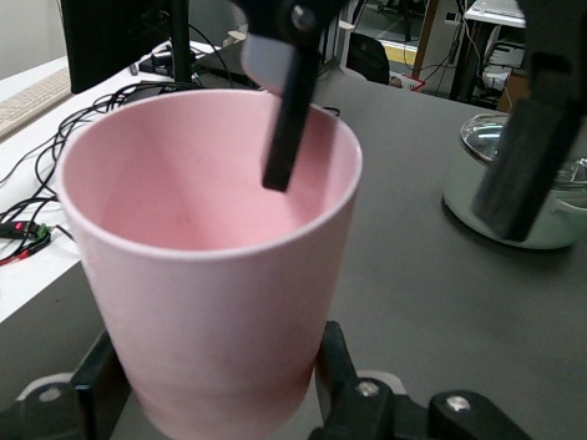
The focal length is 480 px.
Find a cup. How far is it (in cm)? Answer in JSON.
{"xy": [213, 279], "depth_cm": 8.2}
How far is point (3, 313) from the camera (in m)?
0.648
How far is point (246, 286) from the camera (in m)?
0.084
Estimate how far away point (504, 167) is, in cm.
17.6
